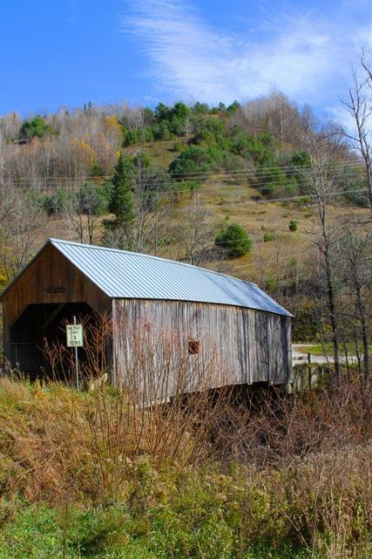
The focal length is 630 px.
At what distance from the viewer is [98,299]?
14.7m

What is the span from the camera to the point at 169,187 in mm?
52185

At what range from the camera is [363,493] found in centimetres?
705

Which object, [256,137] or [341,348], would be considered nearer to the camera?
[341,348]

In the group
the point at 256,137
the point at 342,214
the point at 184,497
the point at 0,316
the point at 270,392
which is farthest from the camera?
the point at 256,137

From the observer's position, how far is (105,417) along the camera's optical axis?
8.99 meters

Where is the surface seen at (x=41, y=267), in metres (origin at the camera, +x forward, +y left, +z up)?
(15.92, 3.69, 0.31)

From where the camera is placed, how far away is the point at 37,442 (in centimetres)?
992

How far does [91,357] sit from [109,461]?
652cm

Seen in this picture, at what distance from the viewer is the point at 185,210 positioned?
46354mm

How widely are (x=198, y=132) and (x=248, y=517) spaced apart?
72336 millimetres

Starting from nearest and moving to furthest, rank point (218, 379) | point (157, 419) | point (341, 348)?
1. point (157, 419)
2. point (218, 379)
3. point (341, 348)

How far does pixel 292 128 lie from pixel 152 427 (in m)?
72.0

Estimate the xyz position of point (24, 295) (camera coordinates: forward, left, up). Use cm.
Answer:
(1627, 420, -41)

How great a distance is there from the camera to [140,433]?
9065mm

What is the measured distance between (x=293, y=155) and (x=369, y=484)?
54.4m

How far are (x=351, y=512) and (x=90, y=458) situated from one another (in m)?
3.66

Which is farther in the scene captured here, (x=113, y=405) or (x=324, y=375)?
(x=324, y=375)

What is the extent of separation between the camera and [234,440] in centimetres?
1080

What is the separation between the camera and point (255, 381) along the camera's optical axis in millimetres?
21821

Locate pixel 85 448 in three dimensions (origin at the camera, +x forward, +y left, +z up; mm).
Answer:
(9043, 1447, -2439)

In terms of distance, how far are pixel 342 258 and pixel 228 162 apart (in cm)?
4204

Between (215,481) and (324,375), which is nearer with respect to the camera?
(215,481)
